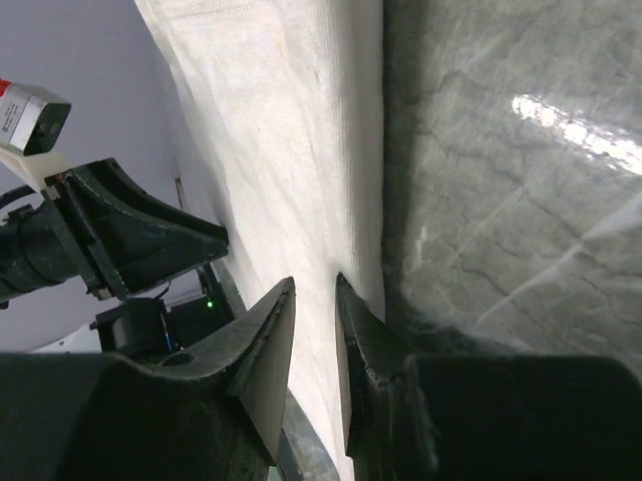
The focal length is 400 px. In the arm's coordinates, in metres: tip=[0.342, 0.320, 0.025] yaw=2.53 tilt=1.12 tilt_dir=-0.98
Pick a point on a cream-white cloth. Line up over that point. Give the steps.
Cream-white cloth: at (273, 80)
Spot straight below the gripper: (333, 281)
Offset right in the image ≈ -0.043 m
Offset up in the image ≈ 0.067 m
Image right, in the arm's axes = (cos(yaw), sin(yaw)) = (cos(2.53), sin(2.53)) = (-0.819, 0.574)
Image up, in the arm's axes = (-sin(yaw), cos(yaw)) = (-0.574, -0.819)
Move = offset right × image right + offset up × image up = -0.043 × (-0.819, 0.574) + 0.067 × (-0.574, -0.819) = (-0.003, -0.080) m
Goal = tip + move = (0.342, 0.320) + (-0.003, -0.080) = (0.339, 0.240) m
Length of the move = √((-0.003)² + (-0.080)²) = 0.080 m
Lined up already (within 0.02 m)? 0.080 ≥ 0.02, so no
